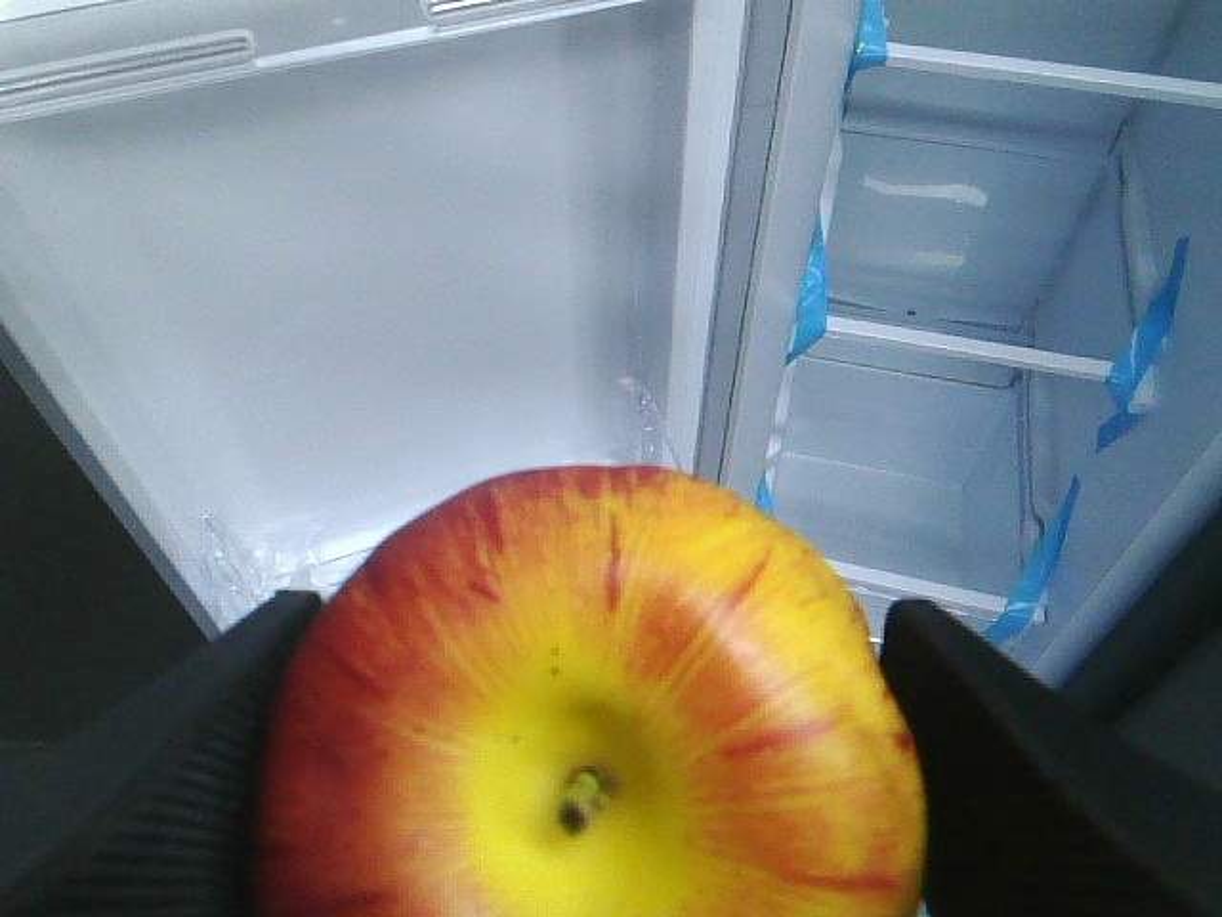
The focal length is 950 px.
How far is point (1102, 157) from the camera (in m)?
0.988
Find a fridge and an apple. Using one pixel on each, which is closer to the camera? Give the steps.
Fridge: at (867, 266), depth: about 117.9 cm
Apple: at (592, 696), depth: about 9.1 cm
Comparison: 9.1 < 117.9
Closer: apple
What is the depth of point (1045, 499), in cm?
97.9
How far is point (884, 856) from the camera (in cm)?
8.7
